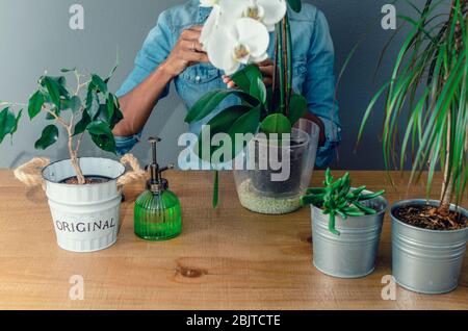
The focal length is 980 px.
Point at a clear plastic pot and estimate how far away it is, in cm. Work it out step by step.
Position in the image: (277, 171)
Edge pixels: (245, 207), (316, 125)
Apparent span = √((316 − 245)² + (207 − 125)²) = 108 px
True span ≈ 16.9 cm
Depth = focal length × true span / apparent span = 980 × 16.9 / 108 = 153.4 cm
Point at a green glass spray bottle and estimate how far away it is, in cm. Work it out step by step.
Position in the image: (157, 205)
Edge pixels: (155, 138), (158, 239)
Apparent span = √((158 − 155)² + (239 − 138)²) = 101 px
True span ≈ 14.9 cm
Depth = focal length × true span / apparent span = 980 × 14.9 / 101 = 144.6 cm
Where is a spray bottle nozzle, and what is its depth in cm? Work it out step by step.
Position in the image: (156, 170)
Edge pixels: (154, 137), (158, 192)
Apparent span = √((158 − 154)² + (192 − 137)²) = 55 px
True span ≈ 7.9 cm
Depth = focal length × true span / apparent span = 980 × 7.9 / 55 = 140.8 cm
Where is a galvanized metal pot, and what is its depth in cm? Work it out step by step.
Position in the image: (84, 204)
Edge pixels: (81, 158), (87, 251)
Apparent span = √((87 − 81)² + (251 − 158)²) = 93 px
True span ≈ 13.3 cm
Depth = focal length × true span / apparent span = 980 × 13.3 / 93 = 140.2 cm
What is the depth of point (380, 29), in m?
2.061
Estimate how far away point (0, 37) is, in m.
2.026
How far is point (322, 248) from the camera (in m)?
1.348
